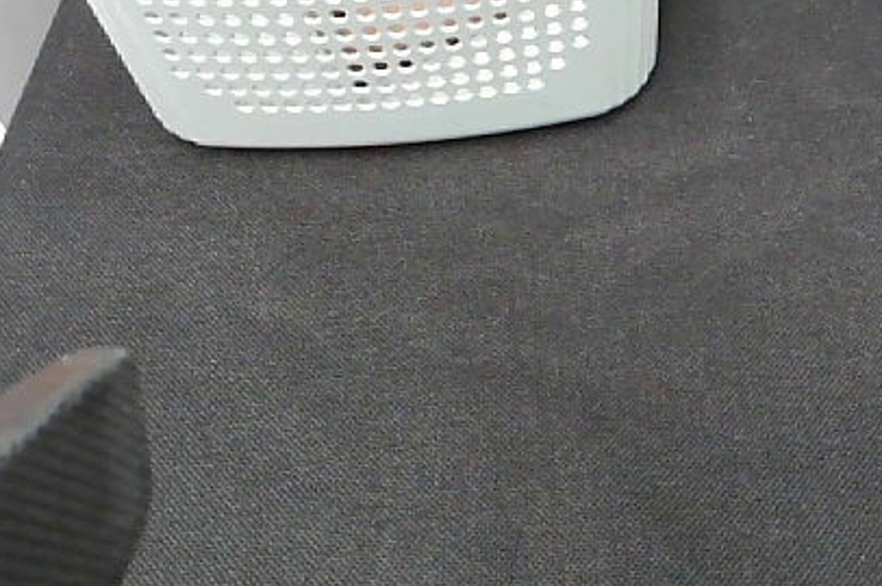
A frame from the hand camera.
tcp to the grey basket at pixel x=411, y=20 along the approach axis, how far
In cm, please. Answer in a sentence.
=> The axial distance from the jaws to the grey basket at pixel x=411, y=20 is 30.8 cm.
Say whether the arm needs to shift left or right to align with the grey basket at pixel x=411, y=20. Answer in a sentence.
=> Compared with the jaws, the grey basket at pixel x=411, y=20 is off to the left.
